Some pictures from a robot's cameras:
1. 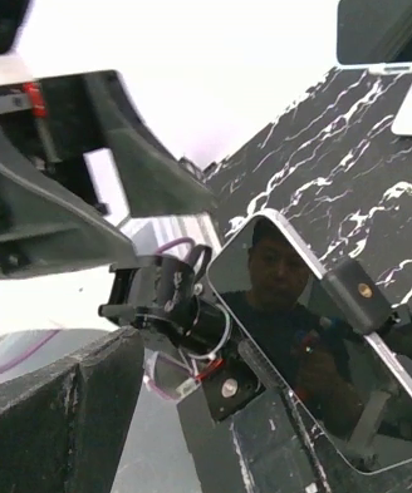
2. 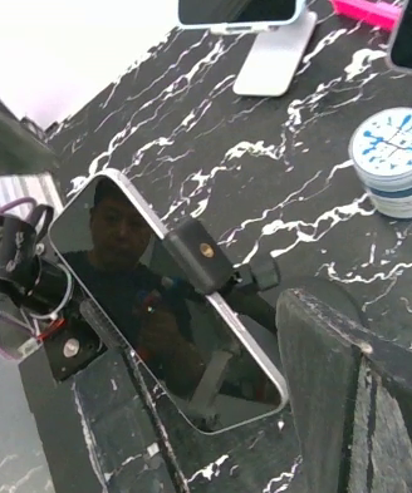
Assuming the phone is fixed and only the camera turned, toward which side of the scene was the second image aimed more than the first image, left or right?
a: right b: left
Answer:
a: right
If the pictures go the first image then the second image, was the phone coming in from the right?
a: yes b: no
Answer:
a: yes
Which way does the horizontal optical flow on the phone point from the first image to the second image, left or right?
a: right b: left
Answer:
b: left
